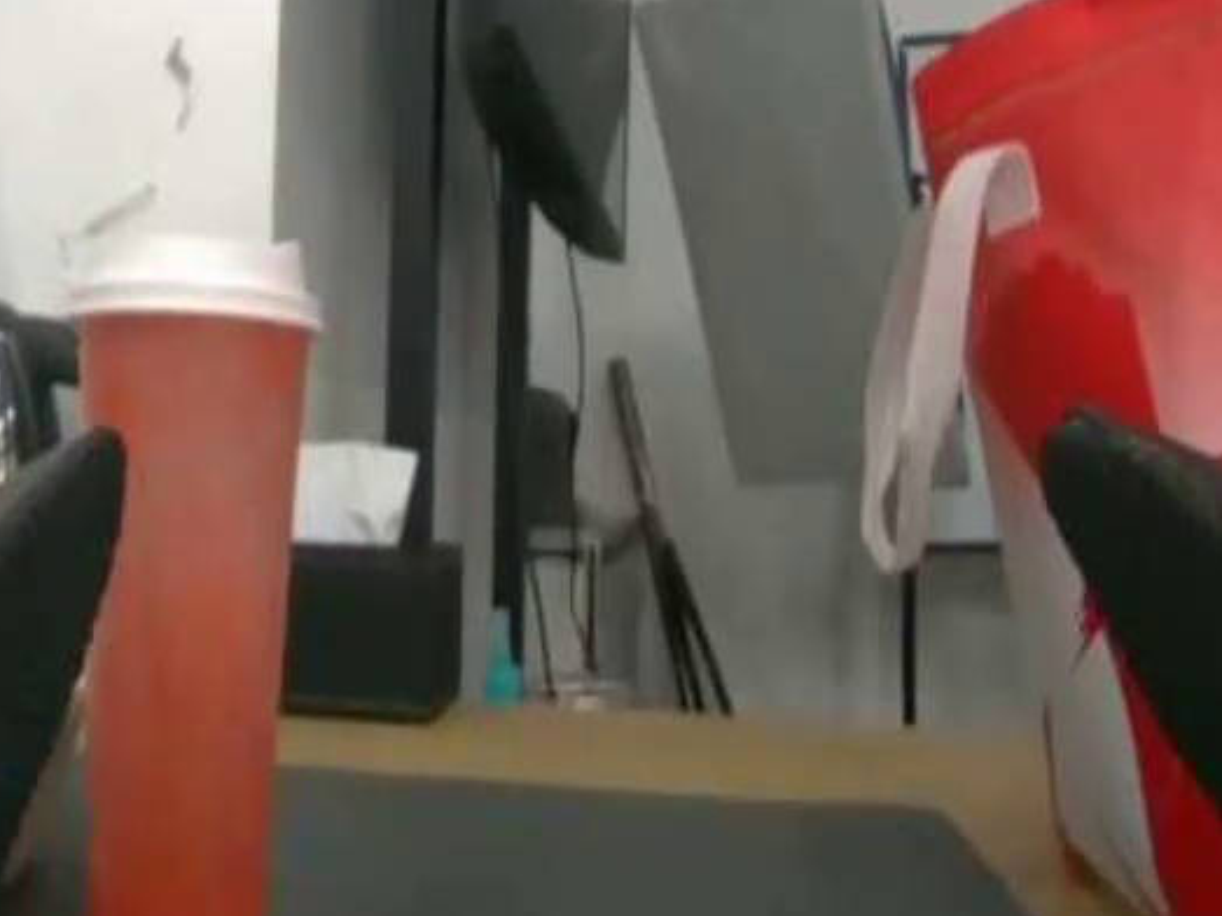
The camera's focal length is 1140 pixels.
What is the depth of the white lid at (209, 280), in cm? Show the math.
Real size: about 7.0 cm
Edge pixels: (85, 273), (304, 286)
Size in pixels = sqrt((304 - 85)^2 + (286 - 273)^2) = 219 px
Distance = focal length * real size / size in pixels = 1140 * 7.0 / 219 = 36.4 cm
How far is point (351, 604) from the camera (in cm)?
83.4
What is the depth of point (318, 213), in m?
1.094
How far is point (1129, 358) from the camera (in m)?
0.384
